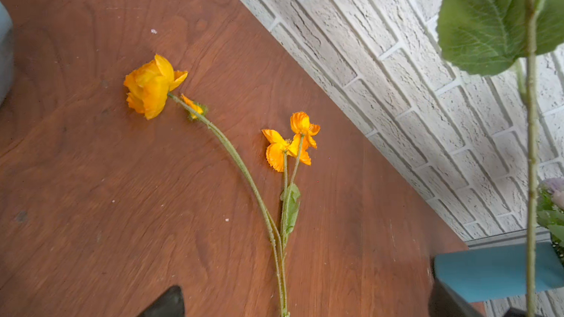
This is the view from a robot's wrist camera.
[INFO] Camera frame vertical offset sign from the tool axis for the orange-yellow fabric flower located at (150, 82): Up
[INFO] the orange-yellow fabric flower located at (150, 82) left or right of hand: Left
[INFO] forward distance from fingertips along the gripper's axis to the orange-yellow fabric flower located at (150, 82): 0.165m
